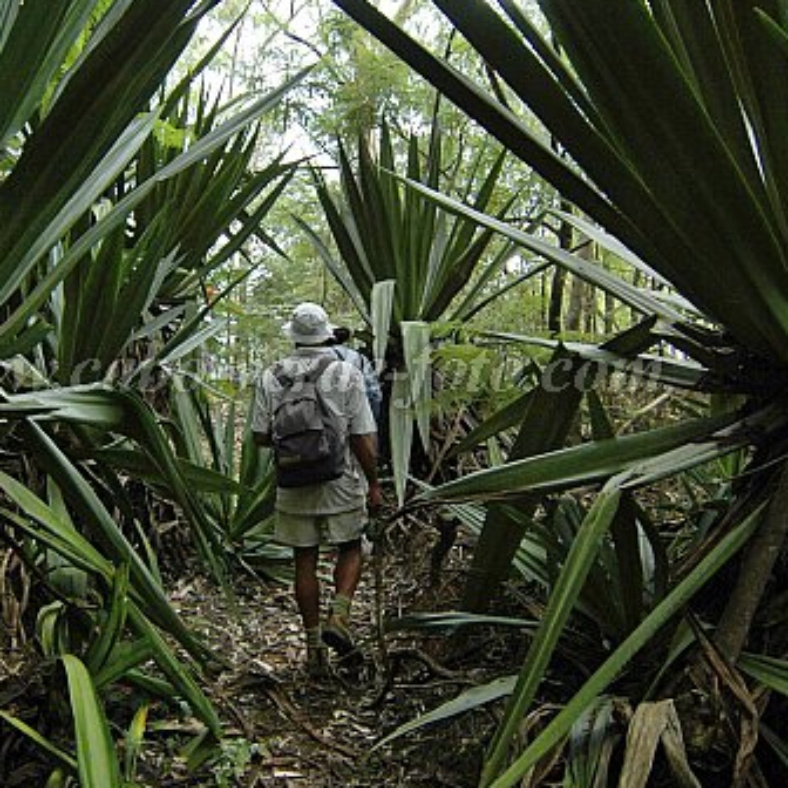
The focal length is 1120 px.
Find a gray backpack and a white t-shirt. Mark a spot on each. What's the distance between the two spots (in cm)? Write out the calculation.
Gray backpack: at (306, 428), depth ≈ 470.3 cm
White t-shirt: at (348, 416), depth ≈ 482.7 cm
Difference in the image plane ≈ 18.9 cm
Depth difference = 482.7 - 470.3 = 12.4 cm
Distance = √(difference in the image plane² + depth difference²) = √(18.9² + 12.4²) = 22.6 cm
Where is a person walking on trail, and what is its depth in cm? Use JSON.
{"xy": [317, 470], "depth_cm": 468.2}
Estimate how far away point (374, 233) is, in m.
5.993
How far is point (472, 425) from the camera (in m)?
5.589
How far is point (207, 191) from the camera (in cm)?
517.5
